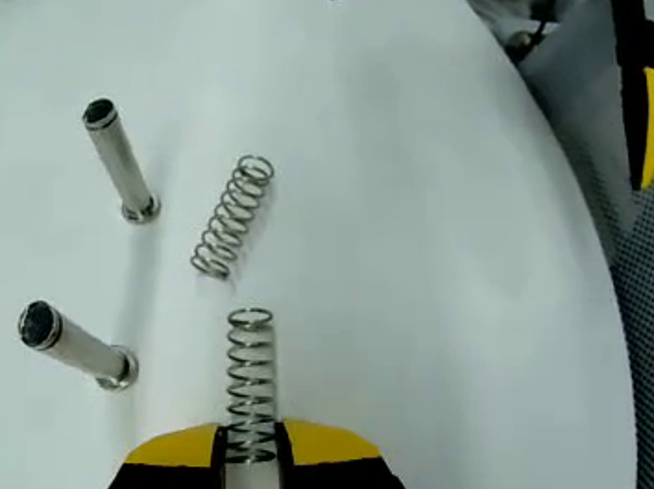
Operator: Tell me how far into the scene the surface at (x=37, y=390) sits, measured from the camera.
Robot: The surface at (x=37, y=390) sits about 4in away.
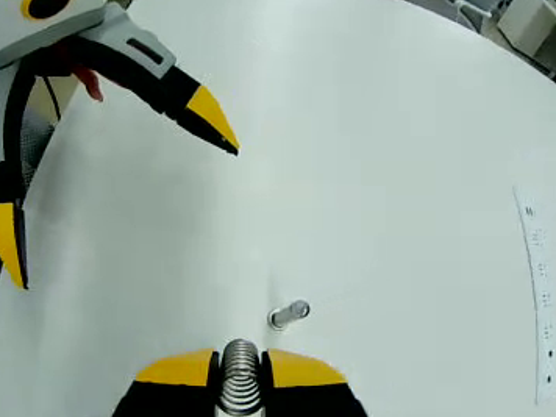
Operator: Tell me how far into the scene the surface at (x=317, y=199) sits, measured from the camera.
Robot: The surface at (x=317, y=199) sits about 12in away.
